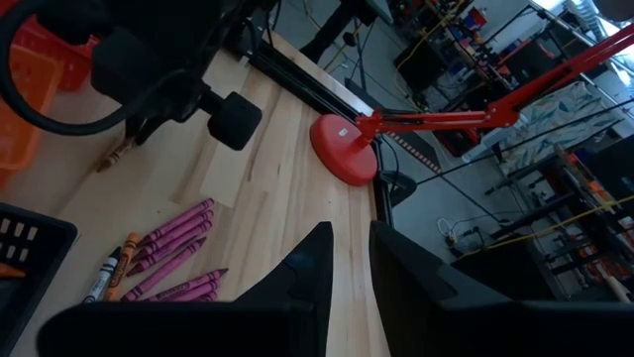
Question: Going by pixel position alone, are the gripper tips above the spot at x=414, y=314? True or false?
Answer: true

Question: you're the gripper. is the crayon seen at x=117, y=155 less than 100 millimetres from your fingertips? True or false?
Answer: false

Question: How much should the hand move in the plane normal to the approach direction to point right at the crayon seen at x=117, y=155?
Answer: left by 205 millimetres; down by 29 millimetres

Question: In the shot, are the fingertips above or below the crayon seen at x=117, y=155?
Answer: below

